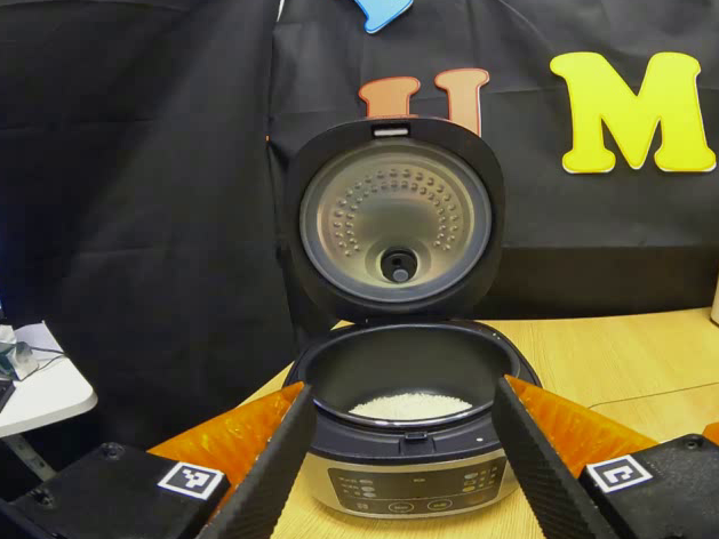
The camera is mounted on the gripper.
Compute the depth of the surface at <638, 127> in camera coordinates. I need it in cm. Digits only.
47.7
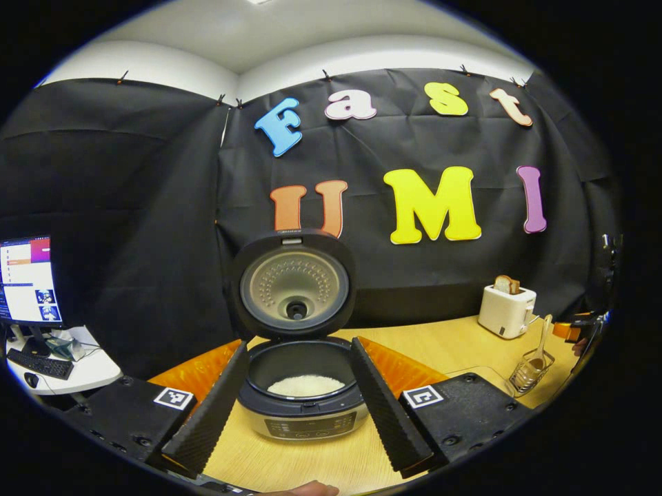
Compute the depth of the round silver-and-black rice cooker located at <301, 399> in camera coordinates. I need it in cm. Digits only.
21.4
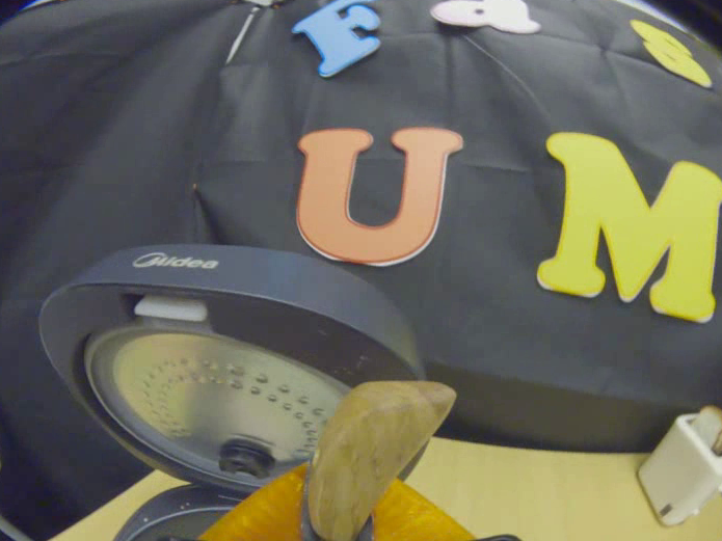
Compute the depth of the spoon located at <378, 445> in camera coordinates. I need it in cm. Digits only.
7.7
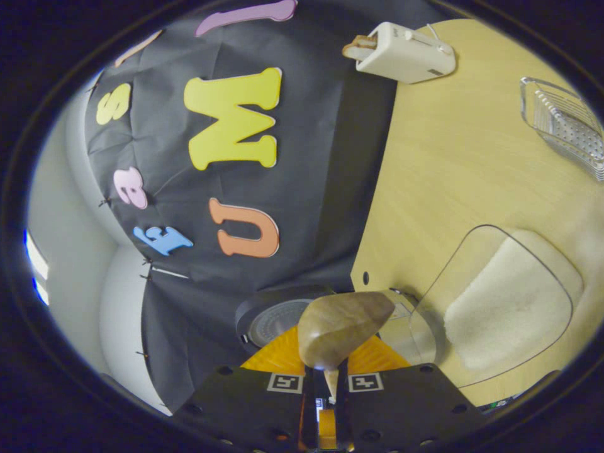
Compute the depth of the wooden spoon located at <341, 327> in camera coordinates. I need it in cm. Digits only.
7.3
